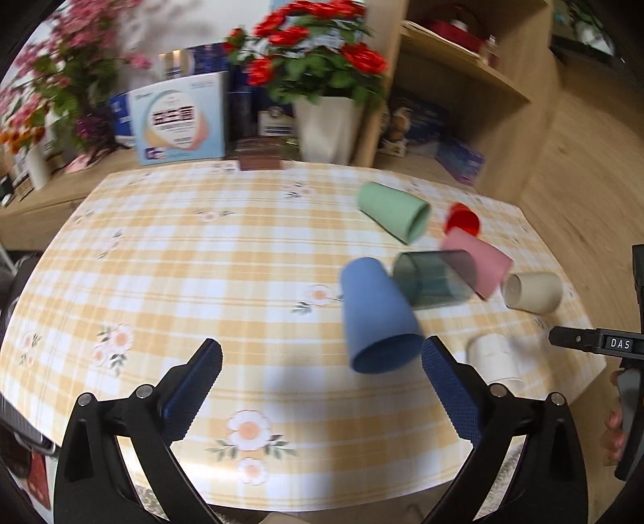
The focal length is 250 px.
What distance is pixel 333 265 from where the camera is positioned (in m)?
0.315

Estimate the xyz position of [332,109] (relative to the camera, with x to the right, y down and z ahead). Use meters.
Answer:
(0.024, -0.323, 0.432)

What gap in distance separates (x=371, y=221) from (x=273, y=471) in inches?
14.33

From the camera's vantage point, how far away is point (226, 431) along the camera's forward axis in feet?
0.544

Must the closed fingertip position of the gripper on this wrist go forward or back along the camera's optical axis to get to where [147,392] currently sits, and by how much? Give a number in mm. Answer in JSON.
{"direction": "back", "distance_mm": 70}

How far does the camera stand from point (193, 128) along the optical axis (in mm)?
492

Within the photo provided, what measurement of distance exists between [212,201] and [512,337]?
51.7 centimetres

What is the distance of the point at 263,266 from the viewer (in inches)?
11.76

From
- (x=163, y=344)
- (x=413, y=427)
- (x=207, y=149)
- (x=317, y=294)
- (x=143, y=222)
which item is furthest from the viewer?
(x=207, y=149)

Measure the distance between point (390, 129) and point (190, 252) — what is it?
654 millimetres

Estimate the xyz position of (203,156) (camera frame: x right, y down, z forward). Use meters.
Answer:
(-0.307, -0.293, 0.553)

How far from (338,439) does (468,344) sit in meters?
0.191

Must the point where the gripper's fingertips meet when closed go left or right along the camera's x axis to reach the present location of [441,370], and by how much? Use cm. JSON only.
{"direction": "right", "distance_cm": 4.9}

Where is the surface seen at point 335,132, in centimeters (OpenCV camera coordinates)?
(3.4, -29.4, 48.3)

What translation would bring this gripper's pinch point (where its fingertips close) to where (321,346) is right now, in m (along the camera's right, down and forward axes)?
(0.001, 0.043, 0.106)

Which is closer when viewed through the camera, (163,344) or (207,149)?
(163,344)

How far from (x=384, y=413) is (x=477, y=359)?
0.370ft

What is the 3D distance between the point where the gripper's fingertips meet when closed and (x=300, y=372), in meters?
0.107

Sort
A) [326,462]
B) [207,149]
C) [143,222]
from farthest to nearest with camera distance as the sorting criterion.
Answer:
[207,149], [143,222], [326,462]

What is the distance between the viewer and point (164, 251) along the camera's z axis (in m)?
0.292

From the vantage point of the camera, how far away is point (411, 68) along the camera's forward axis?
0.589m

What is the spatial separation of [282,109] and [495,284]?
2.351ft

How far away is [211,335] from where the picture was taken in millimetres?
226

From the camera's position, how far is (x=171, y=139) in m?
0.498

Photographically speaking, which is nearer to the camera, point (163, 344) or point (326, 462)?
point (326, 462)

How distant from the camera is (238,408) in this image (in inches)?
7.18

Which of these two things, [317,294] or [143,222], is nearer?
[317,294]
